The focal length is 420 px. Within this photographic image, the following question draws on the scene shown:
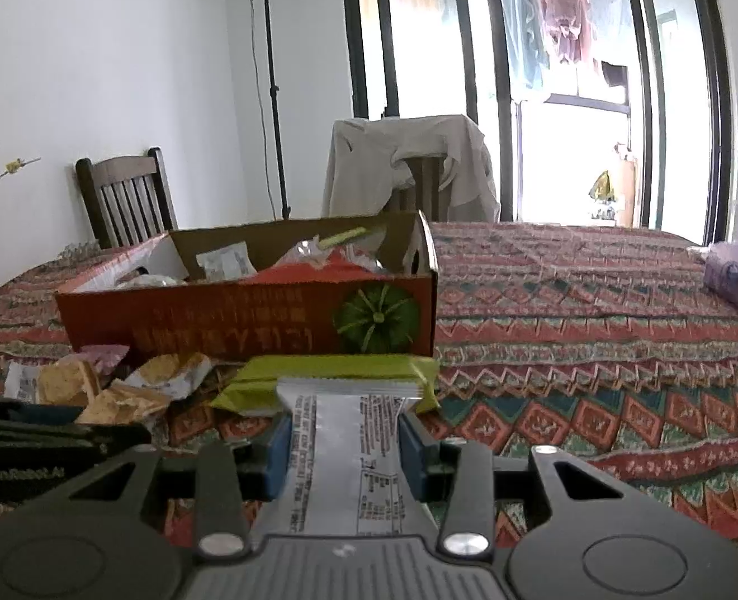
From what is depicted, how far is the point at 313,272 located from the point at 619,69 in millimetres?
3876

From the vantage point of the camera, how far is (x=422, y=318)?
0.280 meters

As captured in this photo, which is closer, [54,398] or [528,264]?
[54,398]

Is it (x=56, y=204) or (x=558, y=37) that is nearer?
(x=56, y=204)

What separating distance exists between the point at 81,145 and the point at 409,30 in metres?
1.711

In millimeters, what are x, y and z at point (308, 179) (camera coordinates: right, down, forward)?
(-288, -589, 1961)

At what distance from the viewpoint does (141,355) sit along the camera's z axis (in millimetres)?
308

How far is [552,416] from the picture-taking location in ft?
0.748

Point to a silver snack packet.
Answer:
[345, 452]

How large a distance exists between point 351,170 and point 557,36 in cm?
249.3

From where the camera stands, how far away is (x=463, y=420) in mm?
235

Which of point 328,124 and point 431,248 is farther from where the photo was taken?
point 328,124

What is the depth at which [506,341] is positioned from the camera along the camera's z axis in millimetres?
322

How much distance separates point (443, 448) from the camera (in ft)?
0.317

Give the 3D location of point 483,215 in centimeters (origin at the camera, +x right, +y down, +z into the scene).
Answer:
(34.3, -25.4, 119.1)

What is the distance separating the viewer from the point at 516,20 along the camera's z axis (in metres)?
2.040

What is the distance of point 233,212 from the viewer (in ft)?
6.200
